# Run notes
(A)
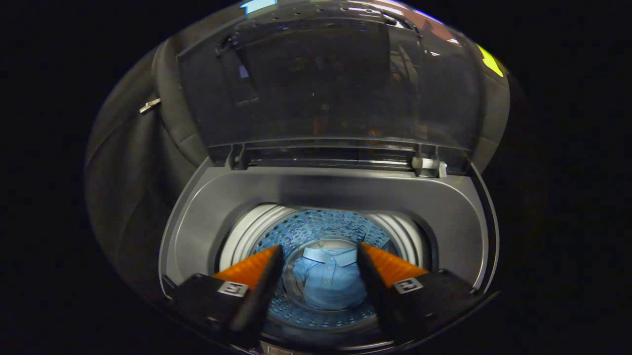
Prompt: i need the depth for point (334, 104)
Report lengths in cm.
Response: 13.7

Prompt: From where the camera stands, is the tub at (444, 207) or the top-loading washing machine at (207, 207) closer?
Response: tub

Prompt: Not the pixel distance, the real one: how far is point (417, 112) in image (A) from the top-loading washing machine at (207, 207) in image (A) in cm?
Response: 29.2

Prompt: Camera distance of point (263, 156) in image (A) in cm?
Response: 19.6

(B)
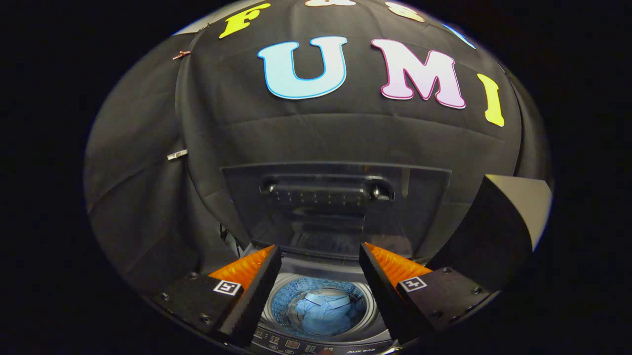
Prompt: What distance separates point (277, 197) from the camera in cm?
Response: 24.8

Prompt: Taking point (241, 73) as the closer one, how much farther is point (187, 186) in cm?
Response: 18.7

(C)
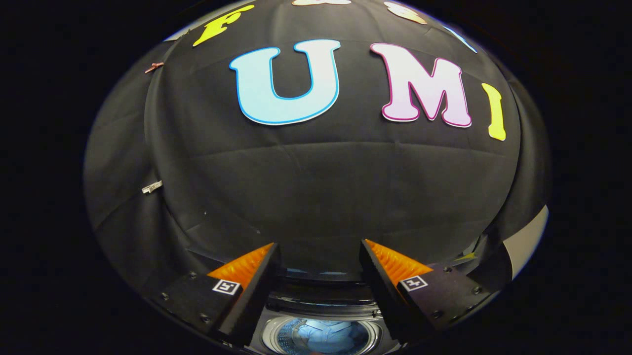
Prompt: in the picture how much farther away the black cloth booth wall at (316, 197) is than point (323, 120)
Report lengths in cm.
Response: 10.2

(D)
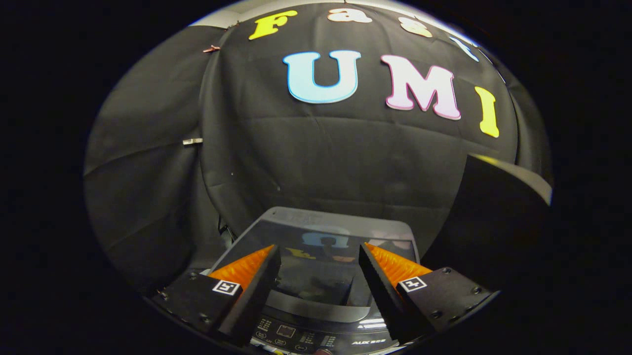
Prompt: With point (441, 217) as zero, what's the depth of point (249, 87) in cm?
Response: -8.6

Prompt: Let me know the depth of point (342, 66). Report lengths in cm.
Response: 47.7

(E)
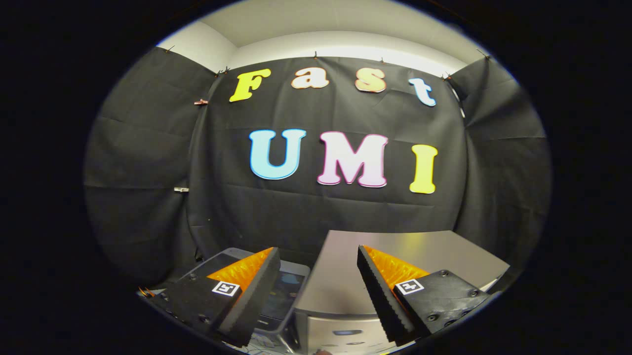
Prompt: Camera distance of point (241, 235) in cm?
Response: 86.0

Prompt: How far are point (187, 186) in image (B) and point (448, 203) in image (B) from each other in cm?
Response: 127.6

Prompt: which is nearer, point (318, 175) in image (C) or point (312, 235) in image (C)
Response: point (318, 175) in image (C)

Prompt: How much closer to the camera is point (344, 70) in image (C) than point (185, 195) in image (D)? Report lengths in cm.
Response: 29.3

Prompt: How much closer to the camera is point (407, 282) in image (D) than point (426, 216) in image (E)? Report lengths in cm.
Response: 68.5

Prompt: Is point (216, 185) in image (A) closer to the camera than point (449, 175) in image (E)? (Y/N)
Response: Y

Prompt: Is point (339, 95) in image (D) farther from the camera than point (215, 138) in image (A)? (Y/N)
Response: Y

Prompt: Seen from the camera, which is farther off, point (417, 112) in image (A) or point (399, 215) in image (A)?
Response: point (399, 215) in image (A)

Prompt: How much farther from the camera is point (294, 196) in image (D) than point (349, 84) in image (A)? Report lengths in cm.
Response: 61.3

